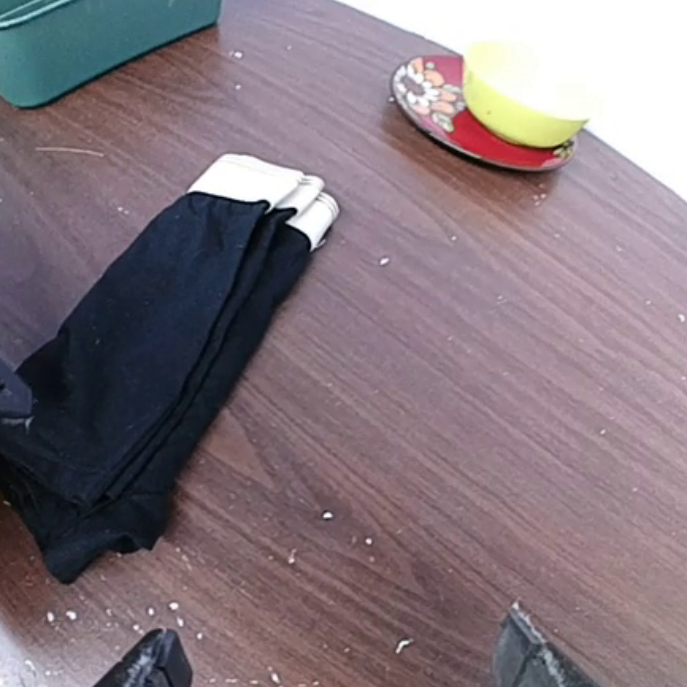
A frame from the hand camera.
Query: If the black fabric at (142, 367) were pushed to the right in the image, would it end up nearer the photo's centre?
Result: yes
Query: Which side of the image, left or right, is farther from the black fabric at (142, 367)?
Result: right
